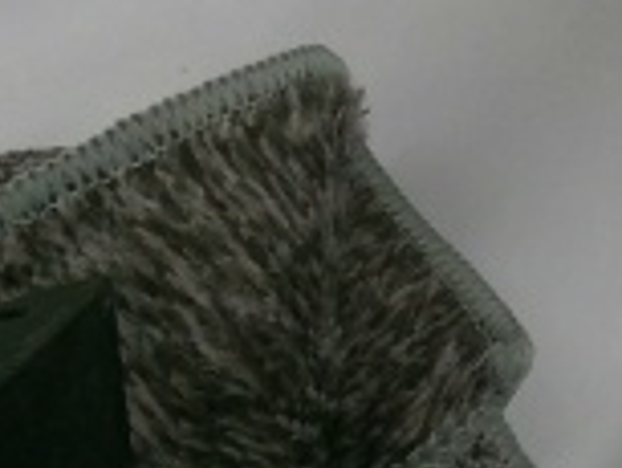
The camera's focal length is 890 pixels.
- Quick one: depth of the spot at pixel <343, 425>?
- 13.8 cm
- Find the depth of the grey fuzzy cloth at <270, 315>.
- 14.0 cm
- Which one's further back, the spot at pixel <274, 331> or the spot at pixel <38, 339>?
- the spot at pixel <274, 331>
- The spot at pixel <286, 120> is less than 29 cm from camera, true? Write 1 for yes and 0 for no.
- 1
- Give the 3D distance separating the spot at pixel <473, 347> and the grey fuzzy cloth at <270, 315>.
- 3.4 cm
